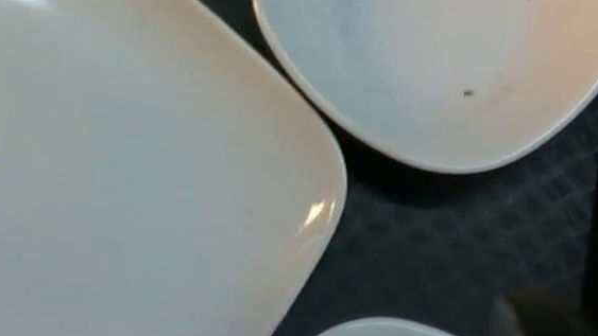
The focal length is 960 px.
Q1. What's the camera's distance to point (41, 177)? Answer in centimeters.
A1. About 33.5 centimeters from the camera.

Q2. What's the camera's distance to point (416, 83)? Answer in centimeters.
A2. About 35.6 centimeters from the camera.

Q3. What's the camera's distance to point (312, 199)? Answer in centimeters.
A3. About 33.3 centimeters from the camera.

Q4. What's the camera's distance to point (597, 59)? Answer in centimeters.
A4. About 34.0 centimeters from the camera.

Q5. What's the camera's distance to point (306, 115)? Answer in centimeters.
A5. About 33.3 centimeters from the camera.

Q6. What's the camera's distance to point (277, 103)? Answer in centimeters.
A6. About 33.3 centimeters from the camera.

